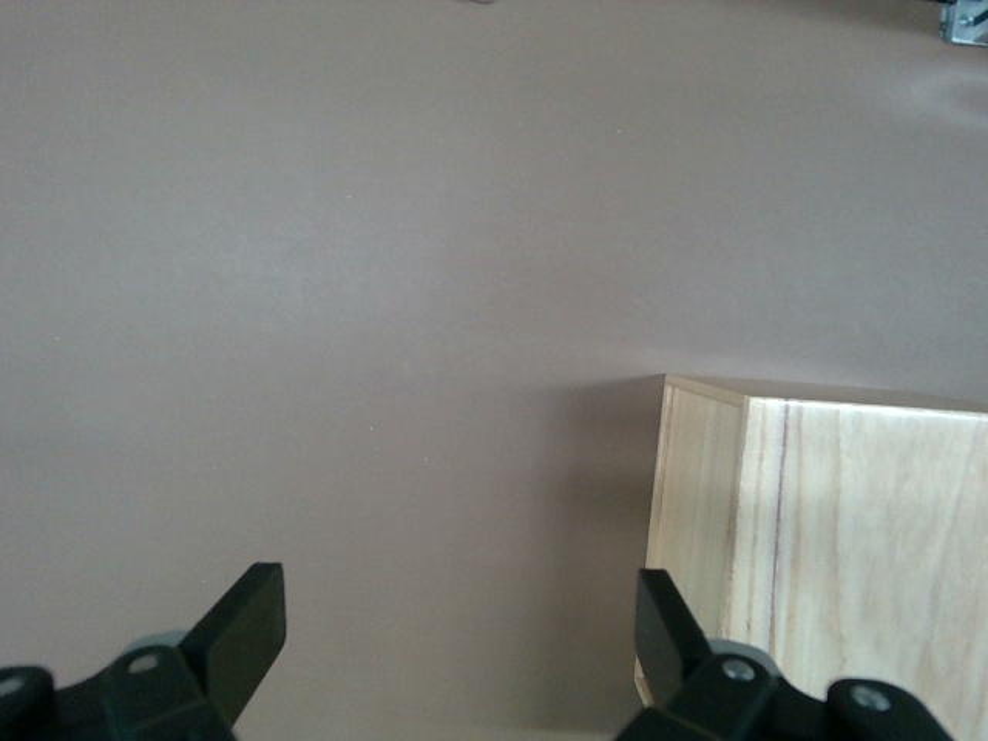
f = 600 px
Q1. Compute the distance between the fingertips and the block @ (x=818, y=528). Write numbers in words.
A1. Thirty-seven centimetres.

